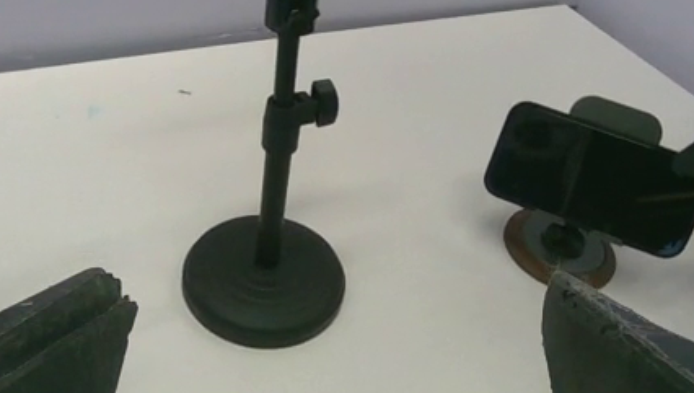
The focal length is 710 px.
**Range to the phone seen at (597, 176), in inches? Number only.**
20.0

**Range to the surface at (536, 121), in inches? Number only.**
20.3

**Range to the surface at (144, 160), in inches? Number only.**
22.7

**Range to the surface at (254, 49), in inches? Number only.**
28.9

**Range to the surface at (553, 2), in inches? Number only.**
38.5

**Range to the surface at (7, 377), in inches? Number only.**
3.9

